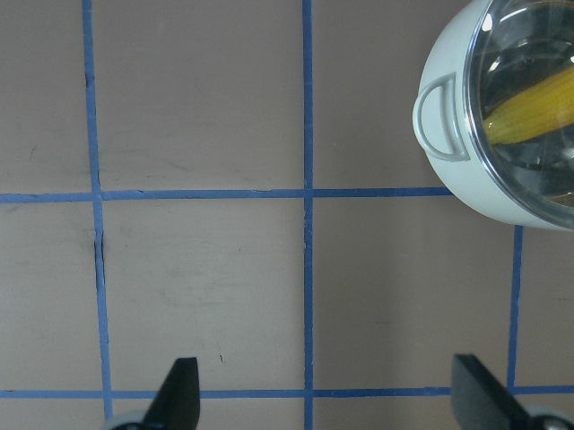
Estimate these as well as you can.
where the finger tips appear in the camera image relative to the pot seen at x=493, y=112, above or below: below
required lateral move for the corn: right
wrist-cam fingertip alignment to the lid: 21.6 cm to the right, 17.7 cm up
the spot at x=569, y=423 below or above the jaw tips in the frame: below
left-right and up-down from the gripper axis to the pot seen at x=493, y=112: 17.9 cm to the right, 13.0 cm up
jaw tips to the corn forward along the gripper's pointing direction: 22.5 cm
